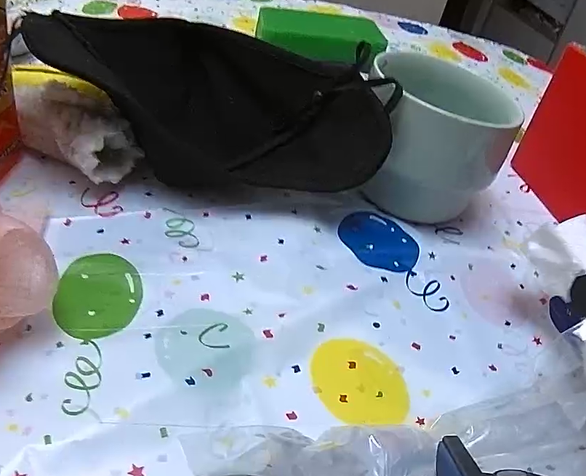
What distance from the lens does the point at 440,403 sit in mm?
201

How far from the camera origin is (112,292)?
0.21 metres

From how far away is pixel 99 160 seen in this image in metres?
0.26

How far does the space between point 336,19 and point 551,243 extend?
31.2 centimetres

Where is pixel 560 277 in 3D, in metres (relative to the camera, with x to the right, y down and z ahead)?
(0.115, 0.015, 0.215)

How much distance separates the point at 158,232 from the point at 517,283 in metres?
0.18

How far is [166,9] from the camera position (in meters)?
0.49

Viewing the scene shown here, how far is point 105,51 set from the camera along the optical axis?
0.26m

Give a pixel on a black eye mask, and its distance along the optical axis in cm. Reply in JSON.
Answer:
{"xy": [224, 106], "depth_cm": 27.5}

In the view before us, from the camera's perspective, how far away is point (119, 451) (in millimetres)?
163

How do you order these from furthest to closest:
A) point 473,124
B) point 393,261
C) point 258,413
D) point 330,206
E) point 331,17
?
point 331,17 > point 330,206 > point 393,261 > point 473,124 > point 258,413

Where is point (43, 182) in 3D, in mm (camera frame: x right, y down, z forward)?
(-131, -33, 263)

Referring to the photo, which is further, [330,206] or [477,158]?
[330,206]

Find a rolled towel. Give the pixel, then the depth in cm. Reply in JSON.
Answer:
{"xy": [86, 131], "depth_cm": 24.6}

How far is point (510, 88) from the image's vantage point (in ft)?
1.70

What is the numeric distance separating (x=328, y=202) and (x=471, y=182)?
75mm

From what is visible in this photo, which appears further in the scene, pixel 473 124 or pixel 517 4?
pixel 517 4

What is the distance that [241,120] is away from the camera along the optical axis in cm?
27.5

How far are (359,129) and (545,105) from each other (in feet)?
0.54
